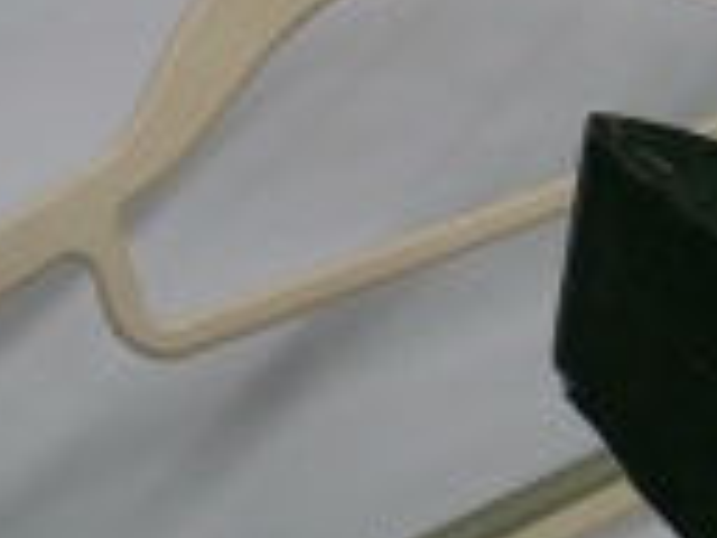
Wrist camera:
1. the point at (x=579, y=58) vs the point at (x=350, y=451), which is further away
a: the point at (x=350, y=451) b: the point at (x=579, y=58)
b
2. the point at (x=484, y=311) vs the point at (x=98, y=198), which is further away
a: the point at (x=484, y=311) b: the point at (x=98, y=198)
a
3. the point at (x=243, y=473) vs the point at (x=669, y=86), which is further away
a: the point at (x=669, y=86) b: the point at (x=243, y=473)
a
